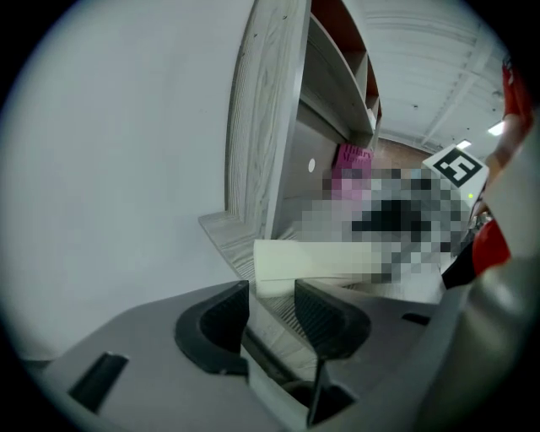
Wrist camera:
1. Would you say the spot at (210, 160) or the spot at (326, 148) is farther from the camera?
the spot at (326, 148)
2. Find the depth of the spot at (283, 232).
22.0 cm
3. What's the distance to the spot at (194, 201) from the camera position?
21.5 cm
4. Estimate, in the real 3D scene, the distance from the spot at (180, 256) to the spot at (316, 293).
27.9 cm
